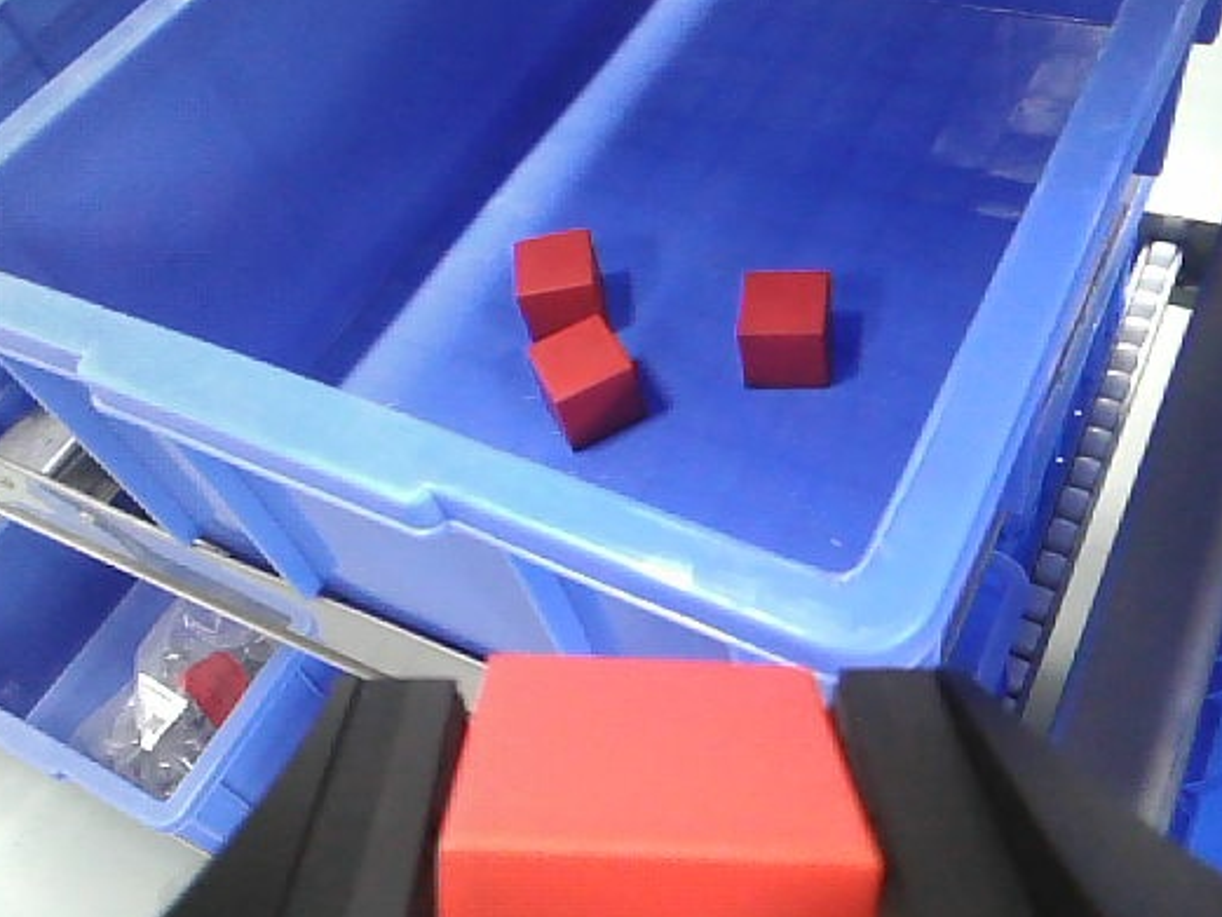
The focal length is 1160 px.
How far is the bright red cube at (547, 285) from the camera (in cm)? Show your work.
Real size ≈ 3.7 cm
Edge pixels: (518, 293), (600, 272)
Apparent size = √((600 − 518)² + (293 − 272)²) = 85 px
Distance = focal length × real size / apparent size = 1160 × 3.7 / 85 = 50.5 cm
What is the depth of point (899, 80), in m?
0.605
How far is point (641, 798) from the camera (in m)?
0.091
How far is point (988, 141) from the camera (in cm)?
56.3
